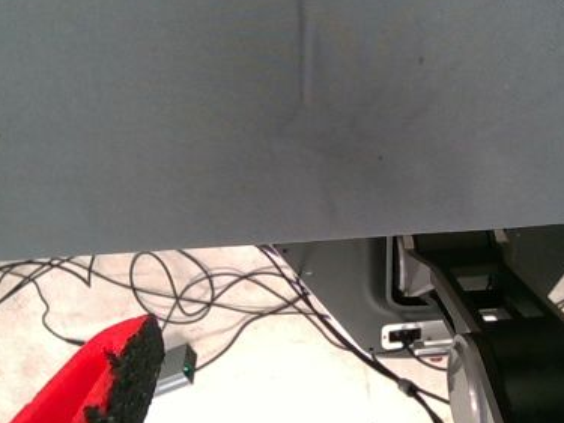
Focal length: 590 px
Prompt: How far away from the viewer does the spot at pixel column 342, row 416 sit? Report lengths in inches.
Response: 57.9

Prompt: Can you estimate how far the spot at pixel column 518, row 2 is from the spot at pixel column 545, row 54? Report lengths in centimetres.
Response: 2.5

